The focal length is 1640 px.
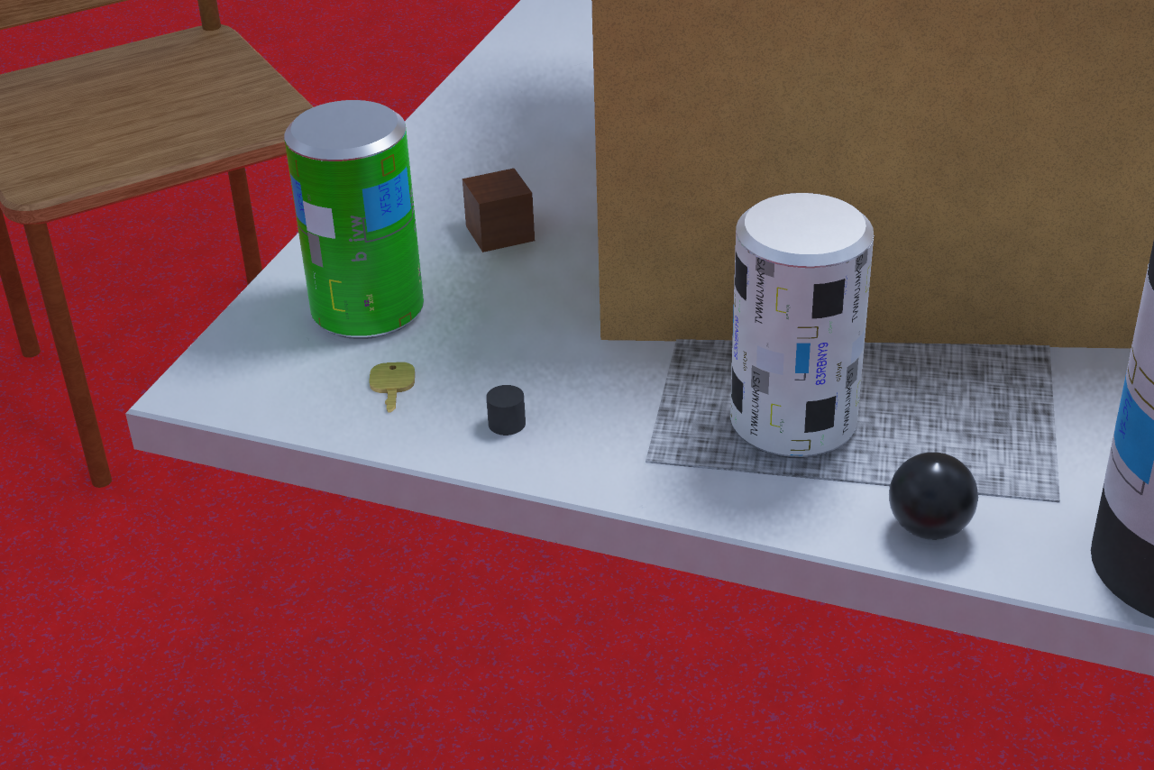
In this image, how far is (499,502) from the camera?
32.81 inches

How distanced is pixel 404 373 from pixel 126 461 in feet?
5.194

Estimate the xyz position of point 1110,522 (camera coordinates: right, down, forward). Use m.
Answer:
(0.242, 0.062, 0.746)

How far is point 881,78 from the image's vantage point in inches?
32.57

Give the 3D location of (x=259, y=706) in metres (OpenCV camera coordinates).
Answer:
(-0.385, 0.389, 1.990)

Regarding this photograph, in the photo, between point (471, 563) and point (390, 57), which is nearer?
point (471, 563)

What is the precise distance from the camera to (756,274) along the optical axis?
78.3 centimetres

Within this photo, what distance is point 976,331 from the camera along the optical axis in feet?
2.993

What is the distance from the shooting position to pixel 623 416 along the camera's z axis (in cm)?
87.6

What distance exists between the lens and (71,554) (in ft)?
7.295

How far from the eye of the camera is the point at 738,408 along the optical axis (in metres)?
0.841

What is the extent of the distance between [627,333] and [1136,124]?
0.291 meters

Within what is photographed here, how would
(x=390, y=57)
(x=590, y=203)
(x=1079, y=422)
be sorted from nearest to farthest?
(x=1079, y=422)
(x=590, y=203)
(x=390, y=57)

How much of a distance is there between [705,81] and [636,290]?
13.2 cm

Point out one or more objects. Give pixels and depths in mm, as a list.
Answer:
- cube (499,209): 1002 mm
- key (391,380): 903 mm

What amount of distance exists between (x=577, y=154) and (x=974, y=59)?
355 millimetres

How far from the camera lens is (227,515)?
228.0 cm

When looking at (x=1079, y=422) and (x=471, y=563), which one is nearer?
(x=1079, y=422)
